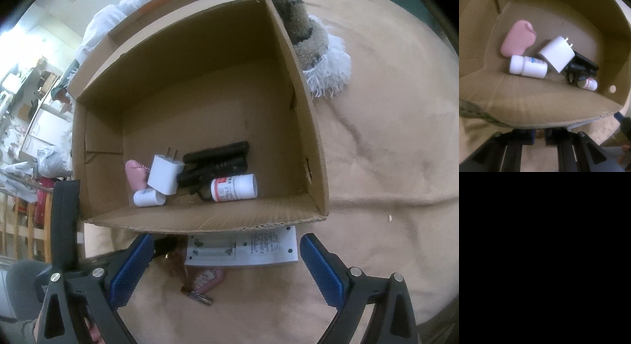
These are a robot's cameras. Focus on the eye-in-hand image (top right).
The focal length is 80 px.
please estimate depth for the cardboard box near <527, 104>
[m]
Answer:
0.040 m.
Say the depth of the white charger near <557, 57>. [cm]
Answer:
10.3 cm.
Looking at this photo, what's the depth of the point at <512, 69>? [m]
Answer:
0.089 m.
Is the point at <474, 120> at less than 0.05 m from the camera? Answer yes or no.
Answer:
No.
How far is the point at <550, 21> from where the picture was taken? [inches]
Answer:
4.2 in.
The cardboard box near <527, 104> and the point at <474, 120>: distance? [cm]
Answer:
10.4 cm.
